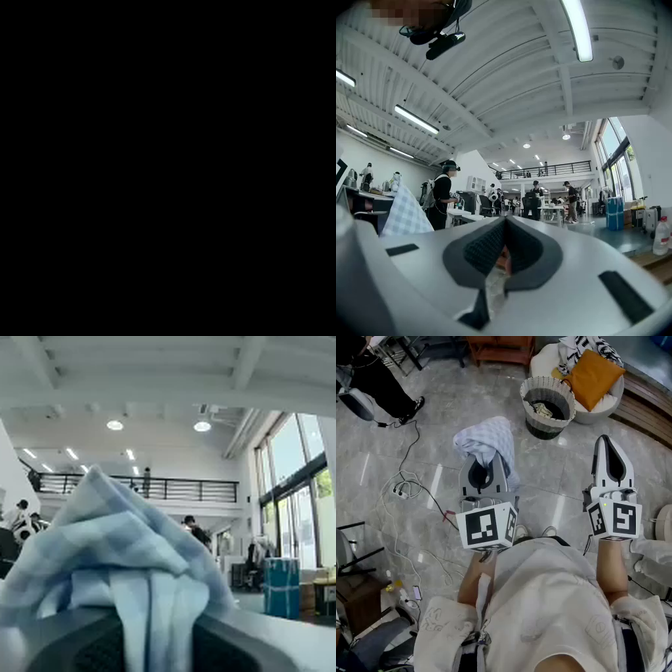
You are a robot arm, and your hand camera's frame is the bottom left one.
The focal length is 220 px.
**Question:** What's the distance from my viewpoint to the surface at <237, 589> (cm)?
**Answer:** 636.3 cm

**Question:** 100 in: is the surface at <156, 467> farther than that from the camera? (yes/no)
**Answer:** Yes

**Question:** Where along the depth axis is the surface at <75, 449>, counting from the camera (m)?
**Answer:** 7.292 m

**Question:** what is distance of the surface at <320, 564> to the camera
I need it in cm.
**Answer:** 397.4 cm

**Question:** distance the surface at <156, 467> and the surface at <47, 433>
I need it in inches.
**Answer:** 166.2 in

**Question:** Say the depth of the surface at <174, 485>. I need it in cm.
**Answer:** 773.8 cm

